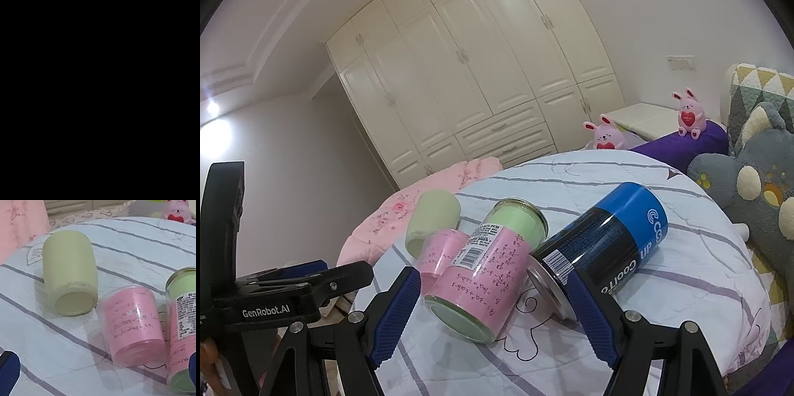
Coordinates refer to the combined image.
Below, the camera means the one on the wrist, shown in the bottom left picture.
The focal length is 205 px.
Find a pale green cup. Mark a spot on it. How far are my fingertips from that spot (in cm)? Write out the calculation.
Where the fingertips would meet: pixel (102, 347), depth ≈ 13.1 cm
Pale green cup: pixel (69, 273), depth ≈ 24.4 cm
Ahead = object depth - fingertip depth = 24.4 - 13.1 = 11.3 cm
Right of the fingertips ≈ -4.0 cm
Down from the fingertips ≈ -6.0 cm
Distance = √(ahead² + right² + down²) = √(11.3² + (-4.0)² + (-6.0)²) = 13.4 cm
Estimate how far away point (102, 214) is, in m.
1.497
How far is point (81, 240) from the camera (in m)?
0.286
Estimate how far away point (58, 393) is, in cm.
19.4
